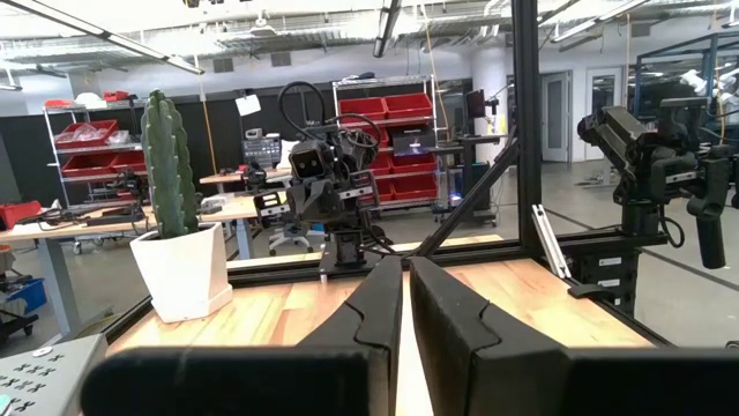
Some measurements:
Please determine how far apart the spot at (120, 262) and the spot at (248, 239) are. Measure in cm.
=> ~237.7 centimeters
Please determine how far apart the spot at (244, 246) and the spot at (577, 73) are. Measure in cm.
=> ~466.8 centimeters
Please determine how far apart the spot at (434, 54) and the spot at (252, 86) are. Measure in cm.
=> ~239.7 centimeters
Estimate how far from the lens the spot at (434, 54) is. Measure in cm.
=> ~489.6 centimeters
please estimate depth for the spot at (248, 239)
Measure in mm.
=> ~2239 millimeters
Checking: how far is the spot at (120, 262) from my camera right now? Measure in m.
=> ~3.746 meters
